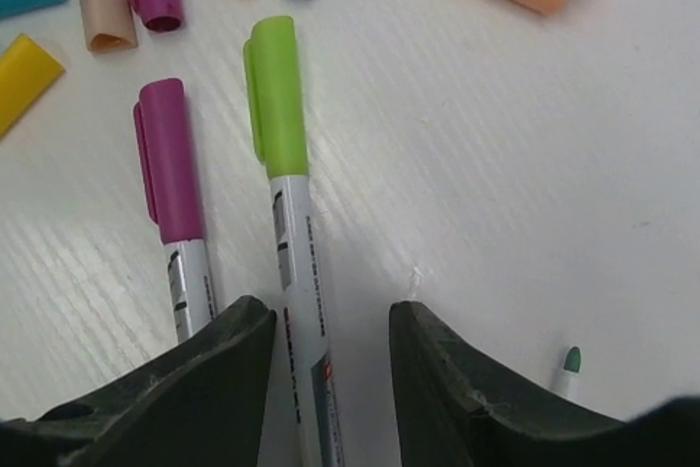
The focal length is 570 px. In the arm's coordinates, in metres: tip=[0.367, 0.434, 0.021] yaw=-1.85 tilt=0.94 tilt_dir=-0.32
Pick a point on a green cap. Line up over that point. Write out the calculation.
Green cap: pixel (272, 64)
Going straight down, the gripper lands at: (328, 311)
Offset right in the picture ≈ -0.015 m
Offset up in the picture ≈ 0.062 m
Picture right, in the arm's axes = (cos(yaw), sin(yaw)) = (cos(-1.85), sin(-1.85)) = (-0.276, -0.961)
Picture up, in the arm's axes = (-sin(yaw), cos(yaw)) = (0.961, -0.276)
Move = offset right × picture right + offset up × picture up = -0.015 × (-0.276, -0.961) + 0.062 × (0.961, -0.276) = (0.064, -0.003) m
New position = tip + move = (0.367, 0.434) + (0.064, -0.003) = (0.431, 0.431) m
Distance to move = √(0.064² + (-0.003)²) = 0.064 m
Already lined up (within 0.02 m)? 0.064 ≥ 0.02, so no
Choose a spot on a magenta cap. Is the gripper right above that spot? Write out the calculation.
Magenta cap: pixel (159, 113)
Going straight down, the gripper lands at: (328, 311)
Offset right in the picture ≈ -0.043 m
Offset up in the picture ≈ 0.049 m
Picture right, in the arm's axes = (cos(yaw), sin(yaw)) = (cos(-1.85), sin(-1.85)) = (-0.276, -0.961)
Picture up, in the arm's axes = (-sin(yaw), cos(yaw)) = (0.961, -0.276)
Move = offset right × picture right + offset up × picture up = -0.043 × (-0.276, -0.961) + 0.049 × (0.961, -0.276) = (0.059, 0.028) m
New position = tip + move = (0.367, 0.434) + (0.059, 0.028) = (0.426, 0.462) m
Distance to move = √(0.059² + 0.028²) = 0.065 m
Lined up (within 0.02 m)? 0.065 ≥ 0.02, so no
